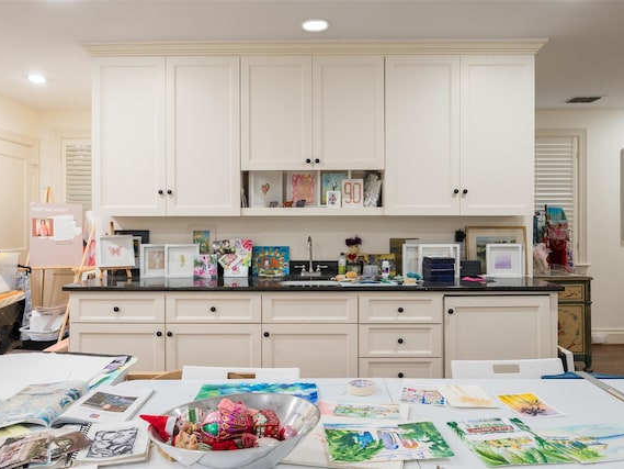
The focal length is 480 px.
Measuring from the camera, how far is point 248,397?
117cm

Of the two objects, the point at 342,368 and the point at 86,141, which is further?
the point at 86,141

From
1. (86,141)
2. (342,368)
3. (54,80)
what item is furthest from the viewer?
(86,141)

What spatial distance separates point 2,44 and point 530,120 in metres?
3.65

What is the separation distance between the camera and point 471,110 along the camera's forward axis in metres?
3.30

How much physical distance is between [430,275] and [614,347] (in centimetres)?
320

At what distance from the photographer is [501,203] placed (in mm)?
3315

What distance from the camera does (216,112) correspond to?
330 centimetres

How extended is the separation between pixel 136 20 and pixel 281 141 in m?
1.15

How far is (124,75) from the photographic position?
330 cm

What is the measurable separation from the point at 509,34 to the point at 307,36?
4.36 feet

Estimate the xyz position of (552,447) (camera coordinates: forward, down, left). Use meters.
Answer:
(1.13, 0.50, -0.56)

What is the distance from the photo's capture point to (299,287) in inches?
114

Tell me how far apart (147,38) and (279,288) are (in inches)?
73.7

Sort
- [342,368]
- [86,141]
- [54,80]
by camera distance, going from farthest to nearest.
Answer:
[86,141] > [54,80] > [342,368]

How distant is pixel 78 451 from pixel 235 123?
2538 millimetres

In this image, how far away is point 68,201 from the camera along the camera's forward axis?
204 inches

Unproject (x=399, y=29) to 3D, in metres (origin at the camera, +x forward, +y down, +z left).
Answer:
(3.06, -1.31, -0.56)

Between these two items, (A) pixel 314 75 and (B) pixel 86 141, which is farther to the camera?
(B) pixel 86 141

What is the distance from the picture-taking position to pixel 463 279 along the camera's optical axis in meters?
3.23

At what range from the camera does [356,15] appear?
113 inches

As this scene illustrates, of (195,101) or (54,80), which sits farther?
(54,80)

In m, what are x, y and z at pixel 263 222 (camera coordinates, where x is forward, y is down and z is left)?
(3.65, -0.09, 0.37)
